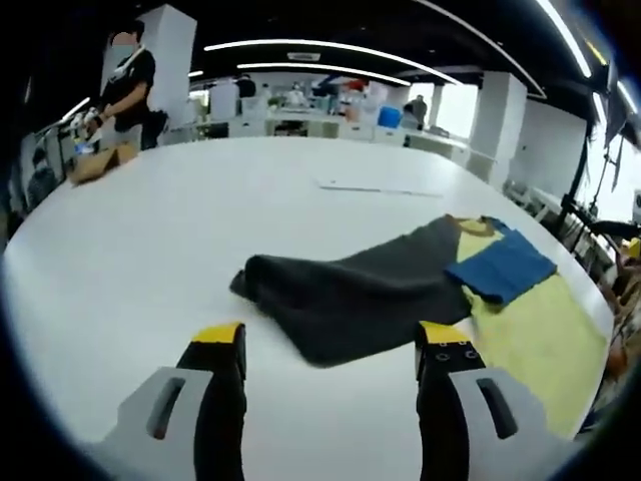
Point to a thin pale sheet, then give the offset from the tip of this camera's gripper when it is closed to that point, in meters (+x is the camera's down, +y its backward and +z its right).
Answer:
(381, 187), offset (-0.155, -0.312, 0.113)

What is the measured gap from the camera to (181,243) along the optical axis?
0.771ft

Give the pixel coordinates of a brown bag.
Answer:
[101, 161]

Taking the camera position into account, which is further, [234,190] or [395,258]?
[234,190]

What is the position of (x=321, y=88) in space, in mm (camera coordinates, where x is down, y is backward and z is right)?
(-4110, -4855, -235)

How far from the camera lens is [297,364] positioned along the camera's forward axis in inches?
5.81

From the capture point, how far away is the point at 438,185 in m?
0.52

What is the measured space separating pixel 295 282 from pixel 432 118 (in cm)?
607.4

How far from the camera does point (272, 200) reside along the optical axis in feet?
1.13

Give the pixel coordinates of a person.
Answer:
(126, 85)

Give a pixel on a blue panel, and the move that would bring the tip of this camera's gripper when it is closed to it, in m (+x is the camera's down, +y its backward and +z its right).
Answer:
[502, 267], offset (-0.003, -0.124, 0.273)

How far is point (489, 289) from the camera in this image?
20.8cm

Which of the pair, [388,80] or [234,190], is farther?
[388,80]

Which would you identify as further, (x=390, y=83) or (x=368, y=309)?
(x=390, y=83)

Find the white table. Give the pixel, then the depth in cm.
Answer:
(200, 220), 27.8 cm

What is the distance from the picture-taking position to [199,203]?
31.9 centimetres

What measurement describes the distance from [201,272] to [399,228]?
0.27 meters

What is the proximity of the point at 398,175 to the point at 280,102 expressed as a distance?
529.9cm

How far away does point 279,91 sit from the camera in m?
4.69

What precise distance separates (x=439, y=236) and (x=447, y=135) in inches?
174.44

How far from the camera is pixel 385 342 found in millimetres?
164

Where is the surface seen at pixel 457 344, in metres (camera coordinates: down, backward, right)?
(0.051, -0.078, 0.061)
